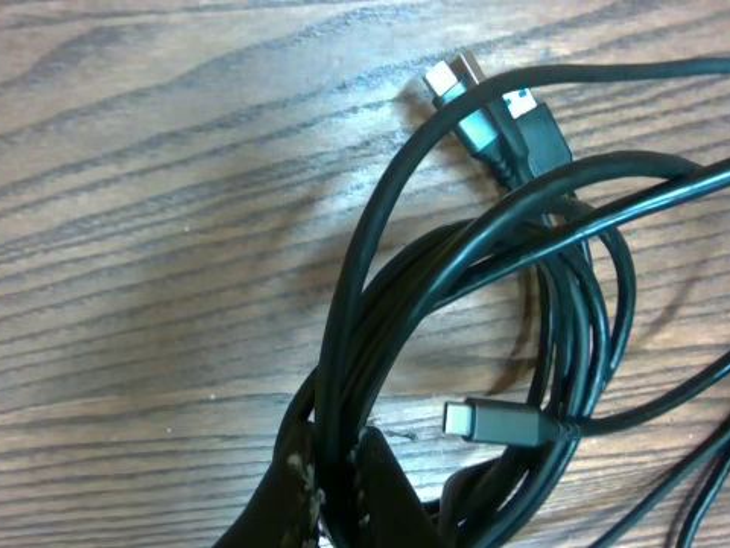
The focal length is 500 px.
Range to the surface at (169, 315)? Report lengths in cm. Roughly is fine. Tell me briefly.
Somewhere near 16 centimeters.
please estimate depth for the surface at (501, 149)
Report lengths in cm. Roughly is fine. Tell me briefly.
Roughly 16 centimeters from the viewpoint.
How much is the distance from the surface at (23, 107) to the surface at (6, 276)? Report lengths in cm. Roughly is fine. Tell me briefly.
About 5 centimeters.
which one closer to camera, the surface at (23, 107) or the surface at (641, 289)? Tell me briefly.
The surface at (23, 107).
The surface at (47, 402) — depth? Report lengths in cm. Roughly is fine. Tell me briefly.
The surface at (47, 402) sits about 16 centimeters away.
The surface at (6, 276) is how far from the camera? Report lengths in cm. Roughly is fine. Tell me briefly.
Somewhere near 15 centimeters.
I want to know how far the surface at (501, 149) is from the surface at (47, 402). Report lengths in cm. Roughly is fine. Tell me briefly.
It comes to 17 centimeters.
